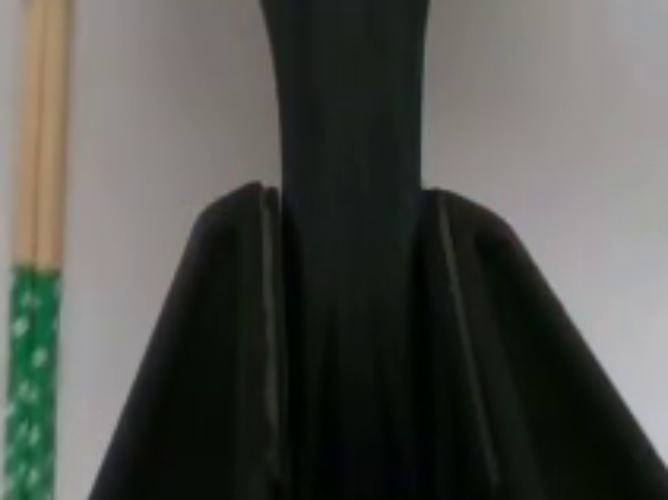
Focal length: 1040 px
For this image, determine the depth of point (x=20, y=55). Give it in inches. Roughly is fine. Depth: 12 inches.
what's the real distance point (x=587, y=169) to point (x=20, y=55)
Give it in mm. My estimate is 175 millimeters.
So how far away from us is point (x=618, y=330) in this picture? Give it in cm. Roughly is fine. Somewhere near 31 centimeters.
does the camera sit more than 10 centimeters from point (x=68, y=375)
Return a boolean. true
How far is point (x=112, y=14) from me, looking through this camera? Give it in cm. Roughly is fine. Looks like 31 centimeters.
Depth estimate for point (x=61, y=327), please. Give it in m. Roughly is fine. Looks like 0.31 meters.
